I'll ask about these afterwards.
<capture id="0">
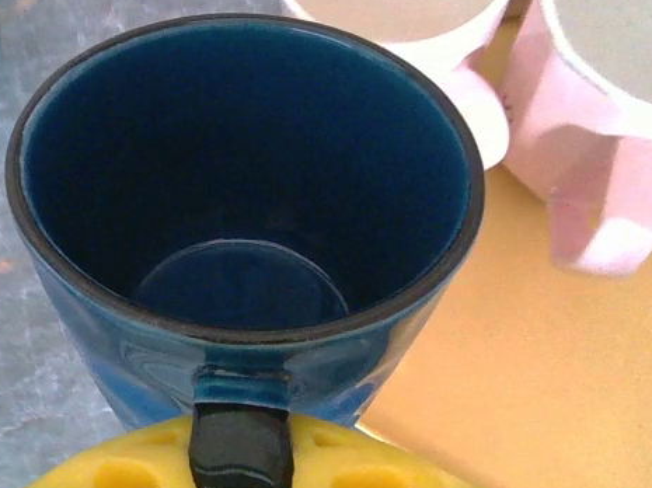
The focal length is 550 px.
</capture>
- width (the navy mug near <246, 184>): 8cm
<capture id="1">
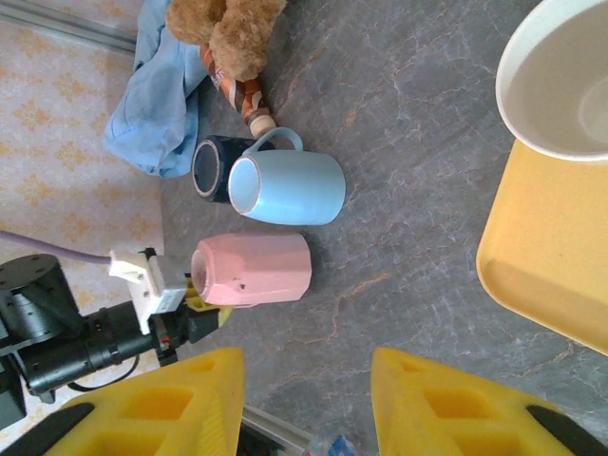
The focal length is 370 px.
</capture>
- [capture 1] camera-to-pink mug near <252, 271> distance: 37cm
